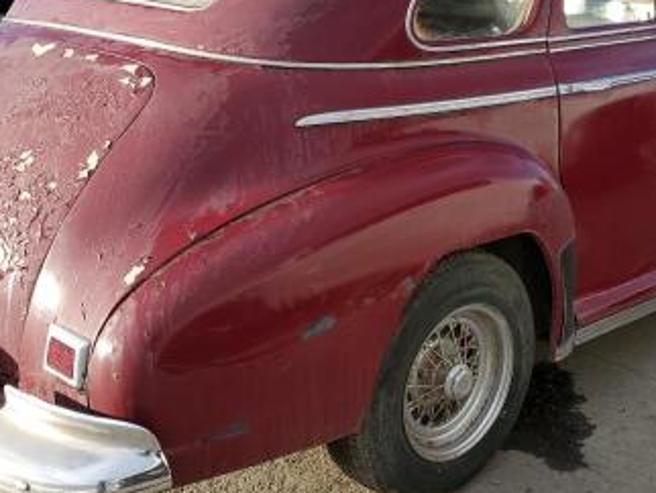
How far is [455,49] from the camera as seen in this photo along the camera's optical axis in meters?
3.06

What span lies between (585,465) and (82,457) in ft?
5.63

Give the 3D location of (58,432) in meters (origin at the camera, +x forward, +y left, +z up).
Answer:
(2.45, 0.63, -0.43)

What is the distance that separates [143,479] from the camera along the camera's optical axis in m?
2.36

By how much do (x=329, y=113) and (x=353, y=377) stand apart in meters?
0.70

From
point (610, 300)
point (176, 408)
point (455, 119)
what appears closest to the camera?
point (176, 408)

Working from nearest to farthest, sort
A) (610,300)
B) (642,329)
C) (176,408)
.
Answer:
(176,408) < (610,300) < (642,329)

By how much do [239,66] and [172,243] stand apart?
568 millimetres

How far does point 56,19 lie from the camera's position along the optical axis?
333 centimetres

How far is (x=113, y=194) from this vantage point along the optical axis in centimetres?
260

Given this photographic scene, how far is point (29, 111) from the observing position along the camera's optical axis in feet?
9.66

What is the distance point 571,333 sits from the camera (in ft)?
11.2

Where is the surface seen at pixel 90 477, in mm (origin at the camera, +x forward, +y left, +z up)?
(2330, 525, -513)

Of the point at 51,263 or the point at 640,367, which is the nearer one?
the point at 51,263

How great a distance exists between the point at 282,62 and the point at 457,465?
1.32 m

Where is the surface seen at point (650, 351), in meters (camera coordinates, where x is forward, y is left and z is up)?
(4.19, -1.31, -0.43)

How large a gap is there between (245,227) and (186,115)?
0.37 m

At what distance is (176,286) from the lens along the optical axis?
7.93 ft

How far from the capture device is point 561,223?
320 cm

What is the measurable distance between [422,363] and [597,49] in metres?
1.25

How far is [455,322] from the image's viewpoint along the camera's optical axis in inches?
122

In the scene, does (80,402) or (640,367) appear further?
(640,367)

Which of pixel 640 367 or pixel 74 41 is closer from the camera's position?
pixel 74 41
